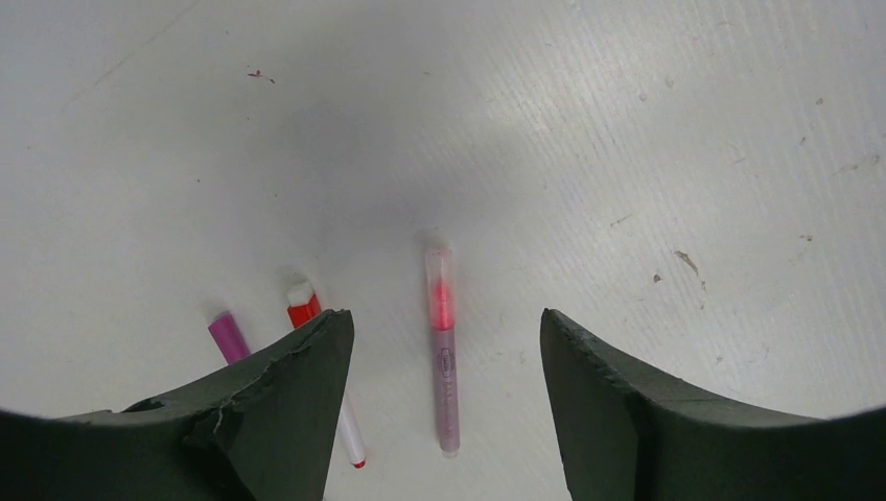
If the image were rotated a full 360 degrees, which side would the red-capped white pen at (304, 307) be on, right or left?
left
Suppose a detector swapped the horizontal pixel positions of the magenta-capped pen at (228, 336) and the pink translucent pen at (445, 360), with x growing rightward. Would the x-value it gives the magenta-capped pen at (228, 336) be too small or too large?
too large
After a horizontal mirror of the image, is the pink translucent pen at (445, 360) found to the left or right of the red-capped white pen at (304, 307)?
left
When the magenta-capped pen at (228, 336) is dragged toward the photo's centre, which side of it trails, left or right?
left
